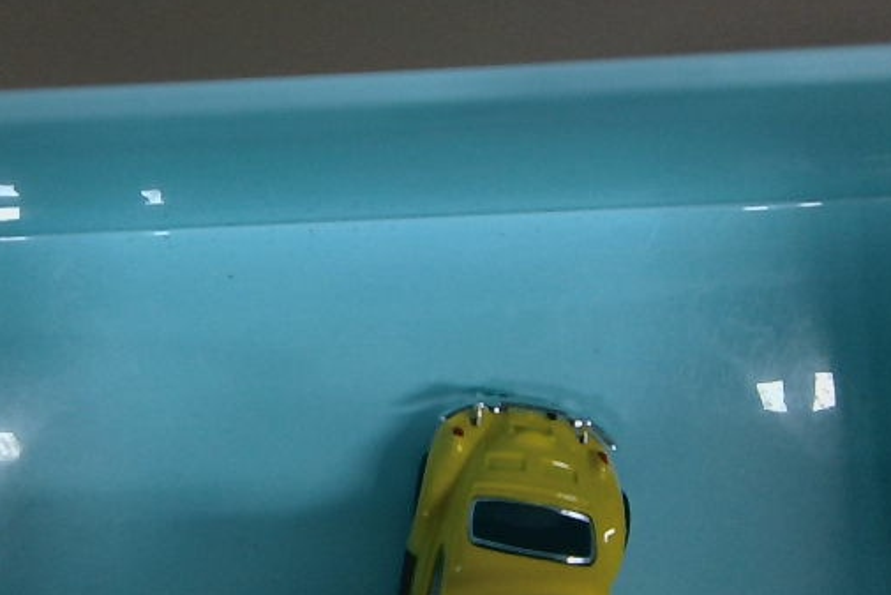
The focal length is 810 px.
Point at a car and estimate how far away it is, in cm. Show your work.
Location: (516, 542)
Opposite edges: (413, 520), (623, 552)
Size in pixels = √((623 − 413)² + (552 − 520)²) = 212 px
Real size ≈ 4.5 cm
Depth = focal length × real size ÷ size in pixels = 810 × 4.5 ÷ 212 = 17.2 cm
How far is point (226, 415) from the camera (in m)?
0.199
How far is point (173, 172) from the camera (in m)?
0.150
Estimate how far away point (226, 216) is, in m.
0.193
